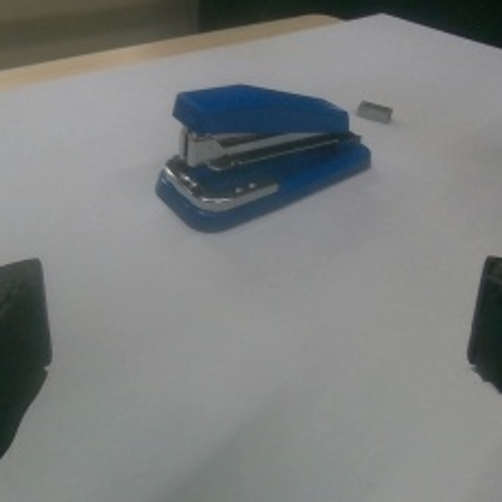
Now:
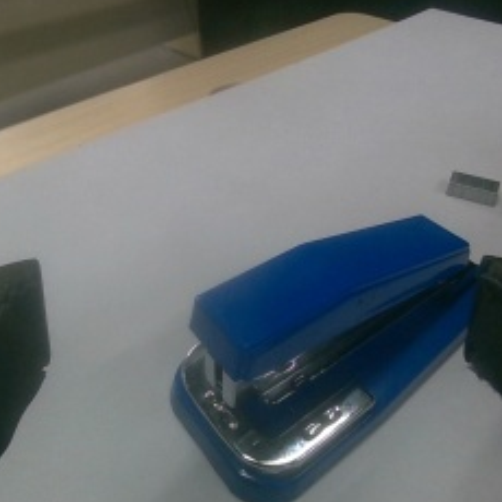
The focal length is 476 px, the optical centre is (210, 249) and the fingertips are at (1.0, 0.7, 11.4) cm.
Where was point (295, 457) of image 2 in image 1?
[226, 201]
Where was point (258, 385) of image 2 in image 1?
[208, 161]
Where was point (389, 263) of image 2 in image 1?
[290, 103]
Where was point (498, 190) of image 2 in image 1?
[391, 114]
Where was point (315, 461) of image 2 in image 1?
[238, 209]
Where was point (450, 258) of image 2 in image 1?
[333, 116]
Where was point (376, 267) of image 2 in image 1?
[282, 102]
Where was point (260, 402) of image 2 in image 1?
[208, 171]
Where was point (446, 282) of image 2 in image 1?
[331, 138]
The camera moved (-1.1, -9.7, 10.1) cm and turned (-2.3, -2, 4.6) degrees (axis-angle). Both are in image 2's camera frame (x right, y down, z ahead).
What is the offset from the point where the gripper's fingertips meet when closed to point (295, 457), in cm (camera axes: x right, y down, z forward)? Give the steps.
Match in image 1: (226, 201)
Lens distortion: small
Without the rotation = (226, 201) rotated by (2.3, 2, -4.6) degrees = (238, 180)
Disparity in y = 180 - 457 = -277 px
Pixels from centre = 180 - 249 = -69 px
Depth = (focal length * move down - pixels from centre * move ahead) / disparity = (476 * (-9.7) - (-69) * 10.1) / (-277) = (-4617.2 - (-696.9)) / (-277) = -3920.3 / (-277) = 14.2 cm
Right of the camera = (x - centre x) * depth / focal length = (295 - 210) * 14.2 / 476 = 2.5 cm
Down from the camera = (y - centre y) * depth / focal length = (457 - 249) * 14.2 / 476 = 6.2 cm
Offset = (right, down, depth) - fingertips = (2.5, 6.2, 14.2) - (1.0, 0.7, 11.4) = (1.5, 5.5, 2.8) cm
Between the fingers? no
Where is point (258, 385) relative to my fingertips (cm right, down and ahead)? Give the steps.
Match in image 1: (208, 161)
Lens distortion: small
Without the rotation = (208, 161) rotated by (2.3, 2, -4.6) degrees = (217, 141)
Disparity in y = 141 - 385 = -244 px
Pixels from centre = 141 - 249 = -108 px
Depth = (focal length * move down - pixels from centre * move ahead) / disparity = (476 * (-9.7) - (-108) * 10.1) / (-244) = (-4617.2 - (-1090.8)) / (-244) = -3526.4 / (-244) = 14.5 cm
Right of the camera = (x - centre x) * depth / focal length = (258 - 210) * 14.5 / 476 = 1.5 cm
Down from the camera = (y - centre y) * depth / focal length = (385 - 249) * 14.5 / 476 = 4.1 cm
Offset = (right, down, depth) - fingertips = (1.5, 4.1, 14.5) - (1.0, 0.7, 11.4) = (0.5, 3.4, 3.1) cm
Between the fingers? no
